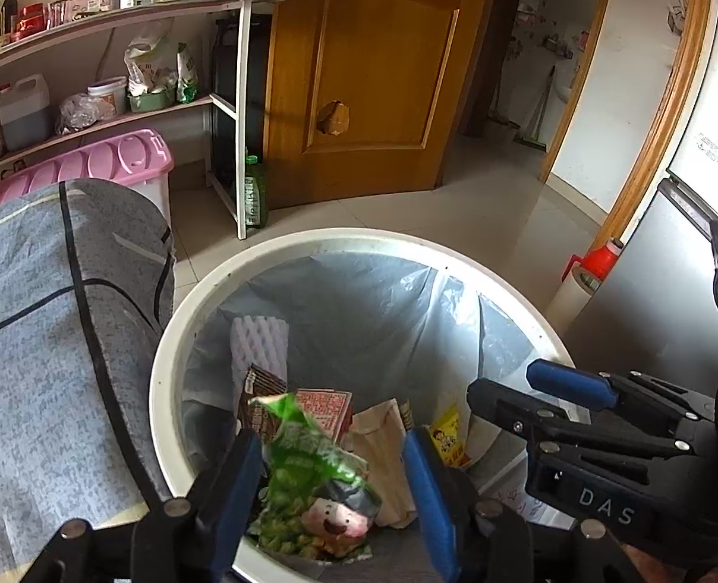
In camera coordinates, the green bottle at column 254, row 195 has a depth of 103.8 cm.
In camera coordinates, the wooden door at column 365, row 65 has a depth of 102.5 cm.
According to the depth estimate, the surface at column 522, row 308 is 23.6 cm from the camera.
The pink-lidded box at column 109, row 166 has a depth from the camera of 71.7 cm.
